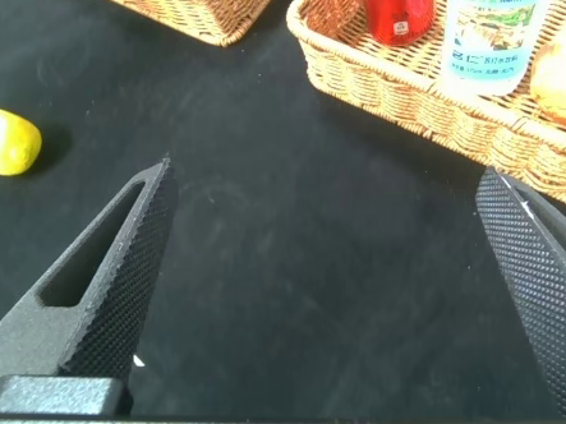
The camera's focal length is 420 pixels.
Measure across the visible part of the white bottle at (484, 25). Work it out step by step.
Real span ≈ 5.5 cm
Edges: (446, 22), (538, 31)
Span in pixels = √((538 - 446)² + (31 - 22)²) = 92 px
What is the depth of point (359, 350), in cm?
27.5
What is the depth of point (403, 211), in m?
0.30
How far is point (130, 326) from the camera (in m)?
0.10
